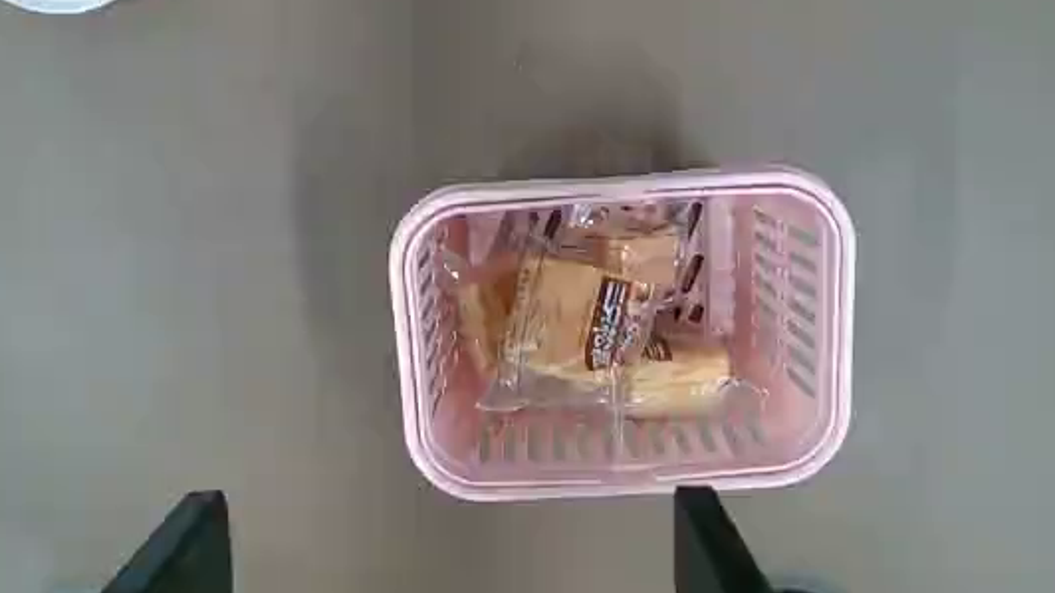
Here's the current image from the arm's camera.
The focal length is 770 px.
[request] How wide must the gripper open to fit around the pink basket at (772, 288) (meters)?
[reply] 0.188 meters
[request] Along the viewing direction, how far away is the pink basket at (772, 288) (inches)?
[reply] 21.2 inches
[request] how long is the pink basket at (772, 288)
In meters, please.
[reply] 0.266 meters
